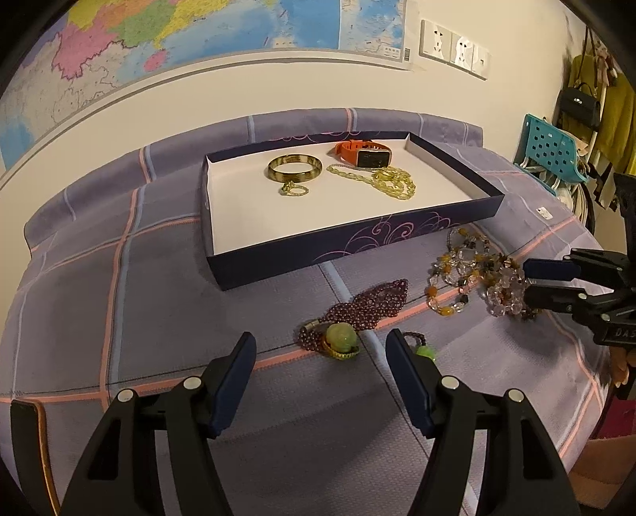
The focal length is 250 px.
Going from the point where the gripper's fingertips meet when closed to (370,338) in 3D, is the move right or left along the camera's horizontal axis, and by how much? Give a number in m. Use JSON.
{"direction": "right", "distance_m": 0.030}

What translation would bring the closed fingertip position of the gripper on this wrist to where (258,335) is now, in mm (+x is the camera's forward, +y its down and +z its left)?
(4, 0, 34)

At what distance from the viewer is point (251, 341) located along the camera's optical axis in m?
0.112

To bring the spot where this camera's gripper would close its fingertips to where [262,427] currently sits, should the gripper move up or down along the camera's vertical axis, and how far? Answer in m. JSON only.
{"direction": "down", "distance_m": 0.041}

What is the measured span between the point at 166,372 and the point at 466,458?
14.7cm

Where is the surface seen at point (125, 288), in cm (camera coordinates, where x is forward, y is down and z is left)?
(14.9, 1.1, 15.4)

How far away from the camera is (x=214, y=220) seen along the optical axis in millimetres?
201

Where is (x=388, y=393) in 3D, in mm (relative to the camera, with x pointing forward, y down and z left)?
(114, 63, -37)

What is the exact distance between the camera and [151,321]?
134 millimetres

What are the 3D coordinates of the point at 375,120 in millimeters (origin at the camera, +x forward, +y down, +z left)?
(368, -278, -103)

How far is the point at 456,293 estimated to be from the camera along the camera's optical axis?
15.6 cm

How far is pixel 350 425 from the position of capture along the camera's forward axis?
0.338ft

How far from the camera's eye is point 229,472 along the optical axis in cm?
8.2

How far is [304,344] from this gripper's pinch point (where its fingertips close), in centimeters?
0.9

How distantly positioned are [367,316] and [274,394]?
70 millimetres

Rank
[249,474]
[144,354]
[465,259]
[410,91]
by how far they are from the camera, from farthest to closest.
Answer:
[410,91] > [465,259] > [144,354] > [249,474]

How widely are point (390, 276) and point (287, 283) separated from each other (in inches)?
2.82

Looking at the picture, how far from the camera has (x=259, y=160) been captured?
26.8cm

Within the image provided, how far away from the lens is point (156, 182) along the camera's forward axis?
24.8cm

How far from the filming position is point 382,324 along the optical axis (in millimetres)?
142

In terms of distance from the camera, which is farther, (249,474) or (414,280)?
(414,280)

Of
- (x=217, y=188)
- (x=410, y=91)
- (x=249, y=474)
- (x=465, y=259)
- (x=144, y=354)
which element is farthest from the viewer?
(x=410, y=91)

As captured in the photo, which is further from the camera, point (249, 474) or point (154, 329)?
point (154, 329)

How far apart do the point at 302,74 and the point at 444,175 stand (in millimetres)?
267

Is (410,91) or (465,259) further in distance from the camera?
(410,91)

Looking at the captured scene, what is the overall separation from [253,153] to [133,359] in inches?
9.99

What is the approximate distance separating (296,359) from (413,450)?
0.265 feet
